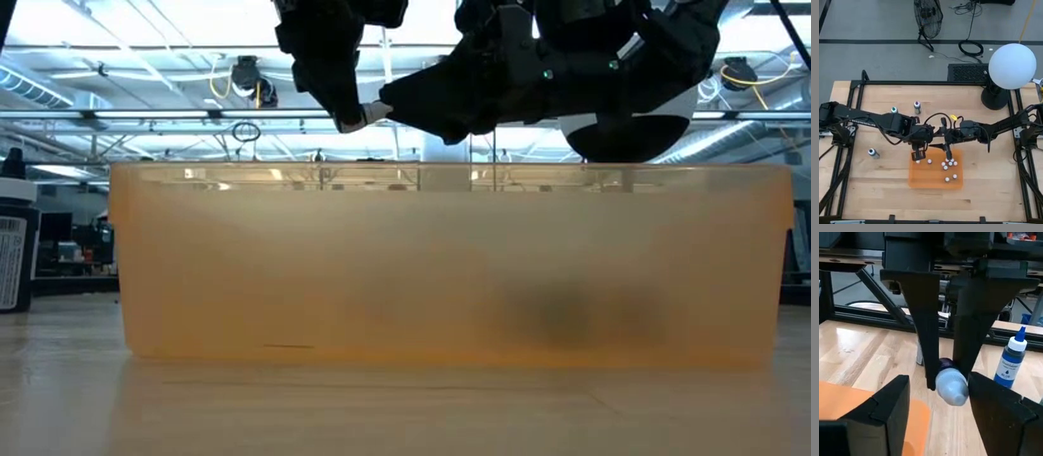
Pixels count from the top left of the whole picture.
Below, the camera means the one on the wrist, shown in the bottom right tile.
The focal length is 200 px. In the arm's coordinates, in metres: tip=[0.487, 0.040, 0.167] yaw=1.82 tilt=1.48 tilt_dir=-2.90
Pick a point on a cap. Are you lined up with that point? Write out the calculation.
Cap: pixel (951, 387)
Where the gripper would land if it went straight down: (938, 390)
Error right in the image ≈ 0.006 m
Error up in the image ≈ -0.004 m
Image right, in the arm's axes = (cos(yaw), sin(yaw)) = (cos(1.82), sin(1.82)) = (-0.247, 0.969)
Image up, in the arm's axes = (-sin(yaw), cos(yaw)) = (-0.969, -0.247)
Move = error right × image right + error up × image up = 0.006 × (-0.247, 0.969) + (-0.004) × (-0.969, -0.247) = (0.002, 0.007) m
Target = tip + move = (0.487, 0.040) + (0.002, 0.007) = (0.489, 0.047) m
Distance to move = √(0.002² + 0.007²) = 0.007 m
Lined up (within 0.02 m)? 0.007 < 0.02, so yes
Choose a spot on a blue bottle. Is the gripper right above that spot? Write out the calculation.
Blue bottle: pixel (1011, 362)
Where the gripper would land if it went straight down: (938, 390)
Error right in the image ≈ 0.150 m
Error up in the image ≈ 0.198 m
Image right, in the arm's axes = (cos(yaw), sin(yaw)) = (cos(1.82), sin(1.82)) = (-0.247, 0.969)
Image up, in the arm's axes = (-sin(yaw), cos(yaw)) = (-0.969, -0.247)
Move = error right × image right + error up × image up = 0.150 × (-0.247, 0.969) + 0.198 × (-0.969, -0.247) = (-0.229, 0.096) m
Target = tip + move = (0.487, 0.040) + (-0.229, 0.096) = (0.258, 0.136) m
Distance to move = √((-0.229)² + 0.096²) = 0.248 m
Lined up (within 0.02 m)? 0.248 ≥ 0.02, so no
